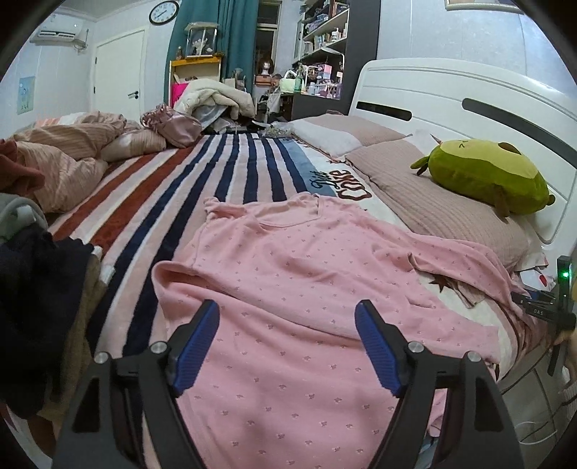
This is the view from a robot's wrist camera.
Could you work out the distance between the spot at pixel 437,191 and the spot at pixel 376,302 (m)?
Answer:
They're about 0.373 metres apart.
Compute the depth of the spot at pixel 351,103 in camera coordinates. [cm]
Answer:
It's 128.9 centimetres away.
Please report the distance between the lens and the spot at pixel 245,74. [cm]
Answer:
Somewhere near 209.0 centimetres.
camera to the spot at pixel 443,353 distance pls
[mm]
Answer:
I'd say 189 millimetres.
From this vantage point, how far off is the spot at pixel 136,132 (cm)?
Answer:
About 71.7 centimetres from the camera.
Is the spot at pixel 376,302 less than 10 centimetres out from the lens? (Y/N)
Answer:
N
